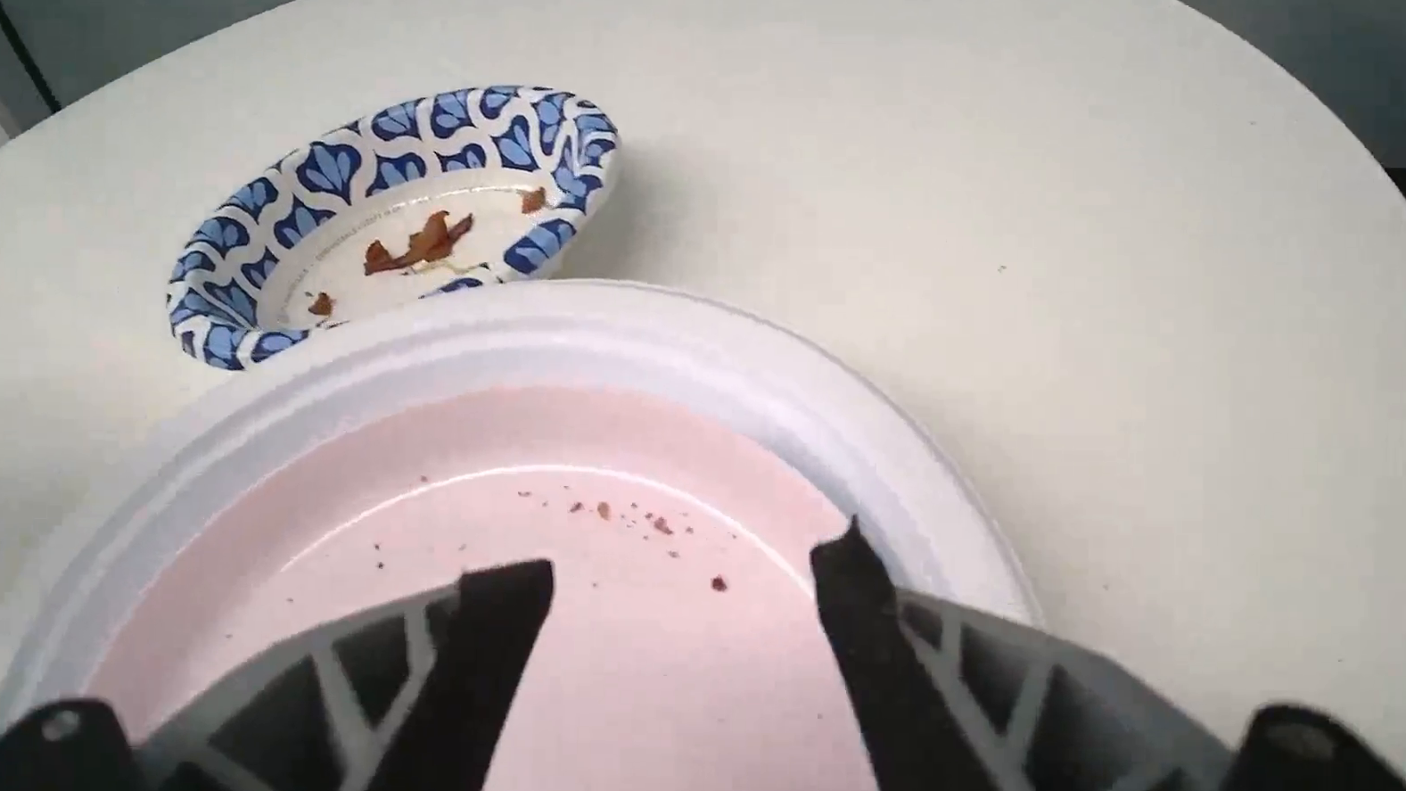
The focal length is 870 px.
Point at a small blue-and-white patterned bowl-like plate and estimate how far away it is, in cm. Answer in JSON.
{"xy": [495, 168], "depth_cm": 38.7}
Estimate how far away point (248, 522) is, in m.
0.239
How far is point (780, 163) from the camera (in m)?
0.372
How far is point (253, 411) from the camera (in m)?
0.244
